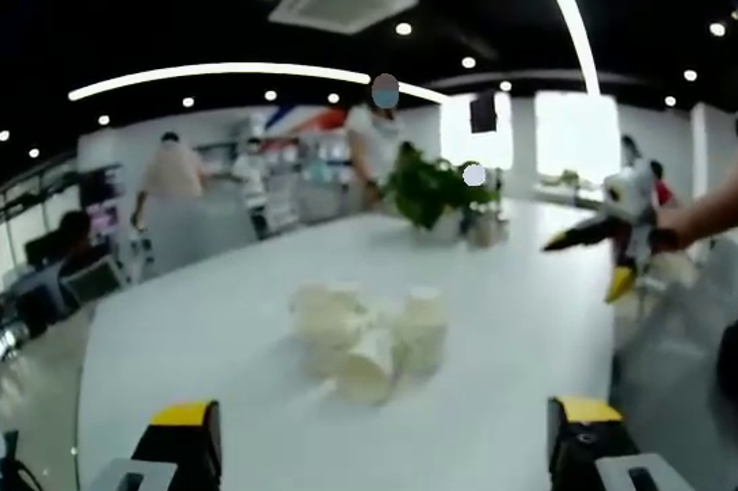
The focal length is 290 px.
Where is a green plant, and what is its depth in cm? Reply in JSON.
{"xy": [426, 189], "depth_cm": 80.7}
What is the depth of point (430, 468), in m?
0.241
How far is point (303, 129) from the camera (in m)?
5.010
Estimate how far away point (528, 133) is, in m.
4.309
